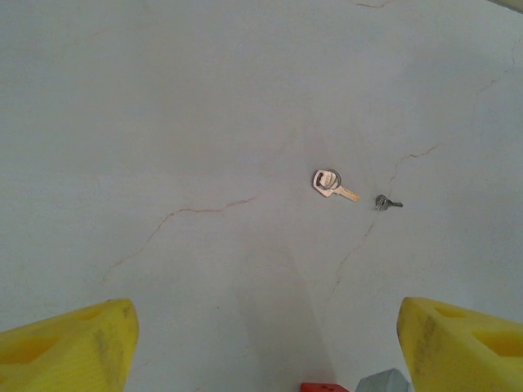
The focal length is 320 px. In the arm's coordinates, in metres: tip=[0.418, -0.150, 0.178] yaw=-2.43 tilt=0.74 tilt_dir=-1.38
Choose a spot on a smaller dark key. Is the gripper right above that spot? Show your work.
Smaller dark key: at (386, 202)
Where the gripper would land: (178, 277)
Error right in the picture ≈ 0.199 m
Error up in the picture ≈ 0.065 m
Picture right, in the arm's axes = (cos(yaw), sin(yaw)) = (cos(-2.43), sin(-2.43)) = (-0.757, -0.653)
Picture up, in the arm's axes = (-sin(yaw), cos(yaw)) = (0.653, -0.757)
Move = error right * picture right + error up * picture up = 0.199 * (-0.757, -0.653) + 0.065 * (0.653, -0.757) = (-0.108, -0.179) m
Target = tip + move = (0.418, -0.150) + (-0.108, -0.179) = (0.310, -0.329) m
Length of the move = sqrt((-0.108)^2 + (-0.179)^2) = 0.209 m
Lined up (within 0.02 m)? 0.209 >= 0.02, so no
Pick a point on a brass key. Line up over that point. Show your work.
Brass key: at (333, 185)
Where the gripper would land: (178, 277)
Error right in the picture ≈ 0.137 m
Error up in the picture ≈ 0.078 m
Picture right, in the arm's axes = (cos(yaw), sin(yaw)) = (cos(-2.43), sin(-2.43)) = (-0.757, -0.653)
Picture up, in the arm's axes = (-sin(yaw), cos(yaw)) = (0.653, -0.757)
Move = error right * picture right + error up * picture up = 0.137 * (-0.757, -0.653) + 0.078 * (0.653, -0.757) = (-0.053, -0.149) m
Target = tip + move = (0.418, -0.150) + (-0.053, -0.149) = (0.365, -0.299) m
Length of the move = sqrt((-0.053)^2 + (-0.149)^2) = 0.158 m
Lined up already (within 0.02 m)? 0.158 >= 0.02, so no
